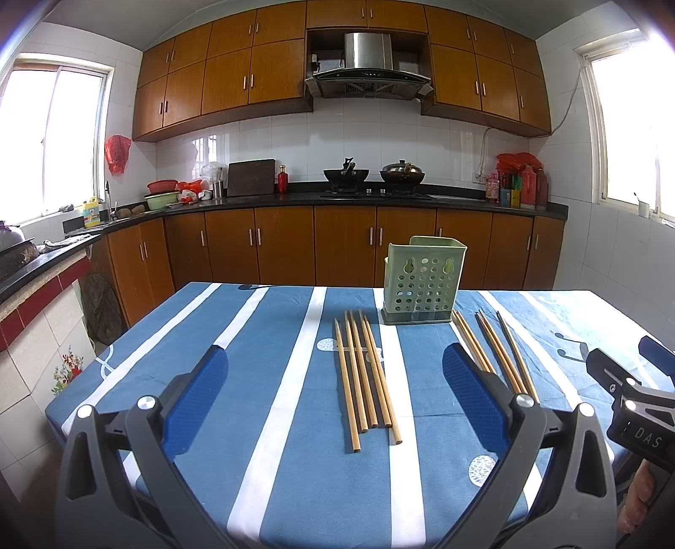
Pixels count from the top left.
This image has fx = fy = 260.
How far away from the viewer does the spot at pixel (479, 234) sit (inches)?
Roughly 58.2 in.
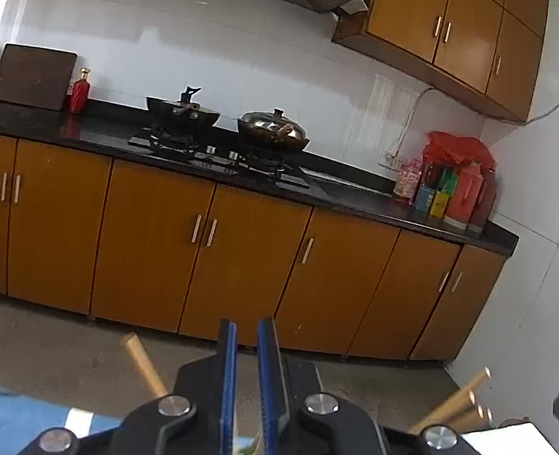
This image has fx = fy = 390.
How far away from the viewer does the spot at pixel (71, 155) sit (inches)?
Roughly 45.6 in.
